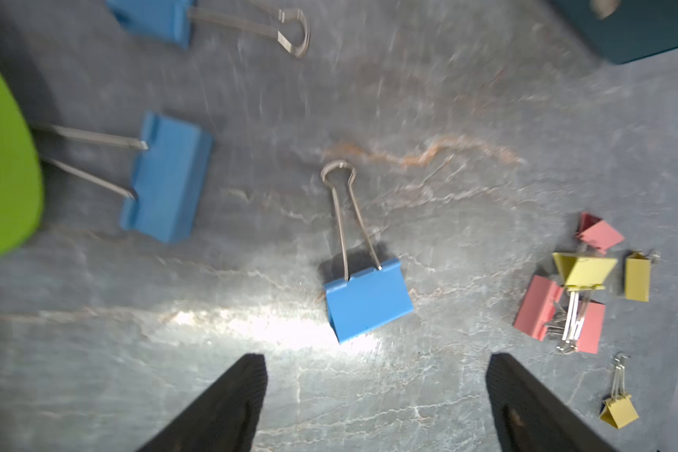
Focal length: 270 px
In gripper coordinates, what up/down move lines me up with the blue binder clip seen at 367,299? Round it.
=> 3 cm down
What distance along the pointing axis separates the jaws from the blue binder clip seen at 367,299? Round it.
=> Roughly 6 cm
